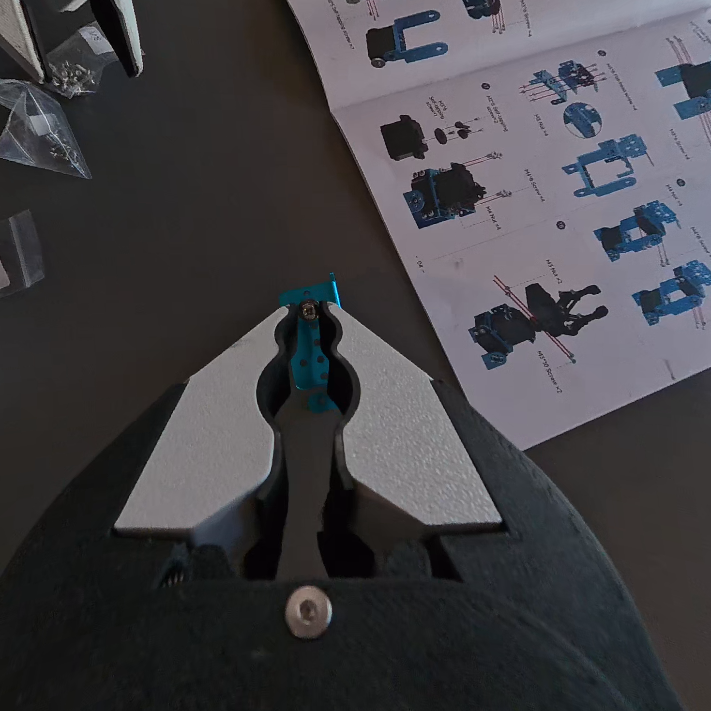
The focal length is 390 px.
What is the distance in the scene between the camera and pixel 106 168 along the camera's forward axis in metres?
0.191

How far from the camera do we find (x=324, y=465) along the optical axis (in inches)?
7.13

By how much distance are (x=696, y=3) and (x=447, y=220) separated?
251 millimetres

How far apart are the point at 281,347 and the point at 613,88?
0.282 m

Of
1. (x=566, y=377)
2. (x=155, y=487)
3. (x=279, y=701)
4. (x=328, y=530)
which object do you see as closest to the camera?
(x=279, y=701)

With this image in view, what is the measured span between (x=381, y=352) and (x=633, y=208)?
0.713 feet

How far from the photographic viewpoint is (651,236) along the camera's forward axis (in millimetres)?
237

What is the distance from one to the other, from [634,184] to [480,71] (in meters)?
0.113

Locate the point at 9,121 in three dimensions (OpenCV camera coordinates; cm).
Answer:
(-16.8, -11.4, 16.8)

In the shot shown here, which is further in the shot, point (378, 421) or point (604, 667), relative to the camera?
point (378, 421)

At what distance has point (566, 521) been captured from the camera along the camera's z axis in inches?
2.75

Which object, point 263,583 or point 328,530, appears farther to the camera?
point 328,530

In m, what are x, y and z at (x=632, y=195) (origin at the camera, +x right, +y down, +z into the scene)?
(0.158, -0.093, 0.241)

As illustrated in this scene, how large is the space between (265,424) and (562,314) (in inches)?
7.46

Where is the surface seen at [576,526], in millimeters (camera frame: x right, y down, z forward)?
(36, 28, 69)

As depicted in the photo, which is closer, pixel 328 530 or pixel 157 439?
pixel 157 439

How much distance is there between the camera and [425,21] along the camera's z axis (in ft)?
0.761

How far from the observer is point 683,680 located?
7.48 inches

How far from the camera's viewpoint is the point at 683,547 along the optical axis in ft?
0.665

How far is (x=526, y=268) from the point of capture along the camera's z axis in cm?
22.0

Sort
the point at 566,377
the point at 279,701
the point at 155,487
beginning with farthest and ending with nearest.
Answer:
the point at 566,377, the point at 155,487, the point at 279,701

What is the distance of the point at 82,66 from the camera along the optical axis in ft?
0.628

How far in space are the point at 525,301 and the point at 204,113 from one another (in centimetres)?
20.5
